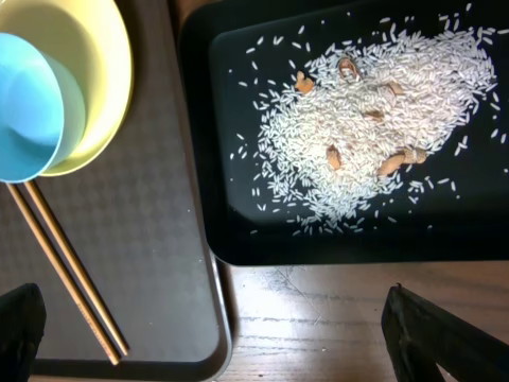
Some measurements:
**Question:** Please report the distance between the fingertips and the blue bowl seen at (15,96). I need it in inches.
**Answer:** 12.7 inches

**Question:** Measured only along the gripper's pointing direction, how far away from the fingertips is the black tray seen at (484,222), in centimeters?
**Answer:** 14.0 centimeters

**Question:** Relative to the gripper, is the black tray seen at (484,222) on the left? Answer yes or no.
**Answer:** no

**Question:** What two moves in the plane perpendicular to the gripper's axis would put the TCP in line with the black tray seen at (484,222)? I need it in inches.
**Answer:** right 7.6 inches, down 2.0 inches

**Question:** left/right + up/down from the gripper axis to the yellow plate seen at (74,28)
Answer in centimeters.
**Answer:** left 11.9 centimeters, up 7.5 centimeters

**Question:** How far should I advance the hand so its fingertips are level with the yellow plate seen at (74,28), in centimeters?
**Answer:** 25.9 centimeters

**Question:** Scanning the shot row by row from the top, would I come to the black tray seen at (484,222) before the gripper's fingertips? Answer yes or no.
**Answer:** yes

